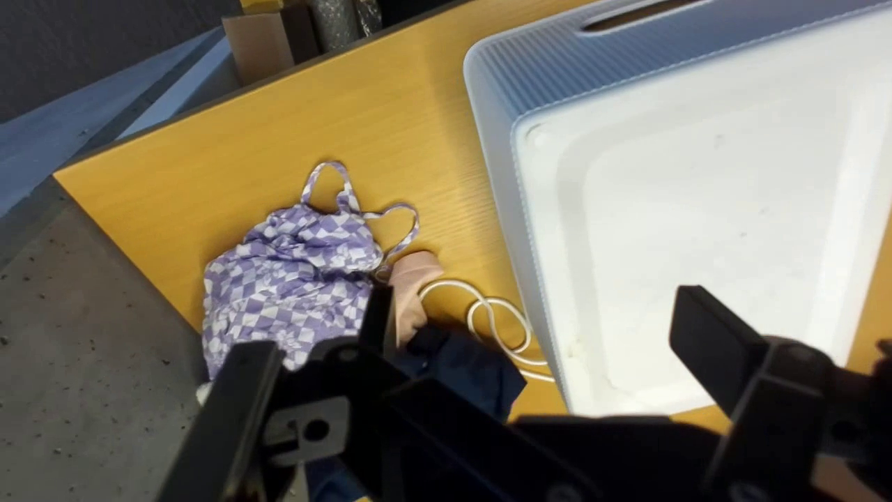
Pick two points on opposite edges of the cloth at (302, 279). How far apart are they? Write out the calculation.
Real size ≈ 23.8 cm
Edges: (207, 366), (377, 213)
Size in pixels = √((377 - 207)² + (366 - 213)²) = 229 px
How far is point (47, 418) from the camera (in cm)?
40.2
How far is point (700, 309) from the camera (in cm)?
14.0
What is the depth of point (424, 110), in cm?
47.3
